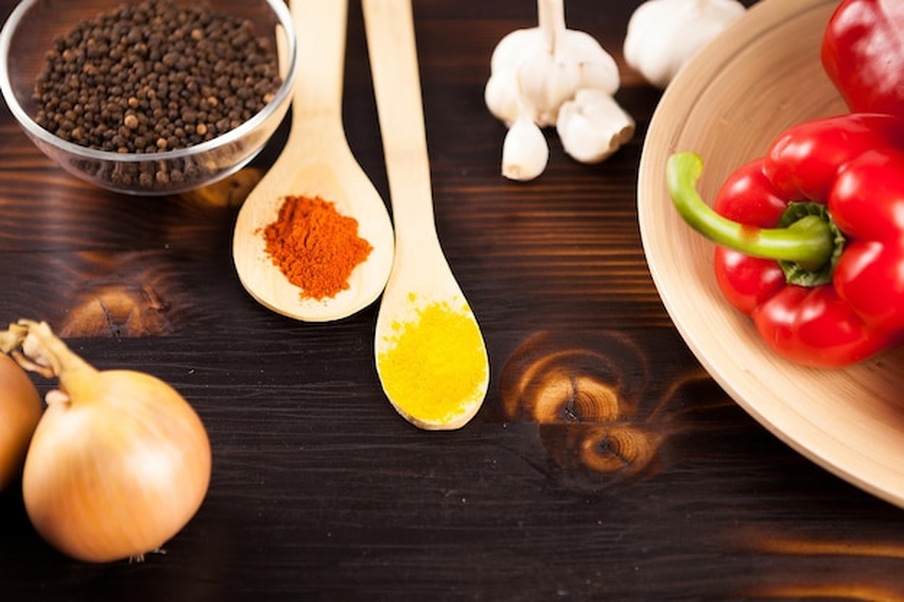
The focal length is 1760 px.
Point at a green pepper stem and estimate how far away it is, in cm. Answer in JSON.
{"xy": [744, 237], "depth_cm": 55.6}
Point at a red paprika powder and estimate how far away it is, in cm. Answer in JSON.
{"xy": [315, 246], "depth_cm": 62.9}
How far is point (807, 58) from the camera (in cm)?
65.1
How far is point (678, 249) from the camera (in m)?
0.603
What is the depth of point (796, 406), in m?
0.569
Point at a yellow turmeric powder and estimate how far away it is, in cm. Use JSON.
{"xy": [435, 364], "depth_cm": 60.3}
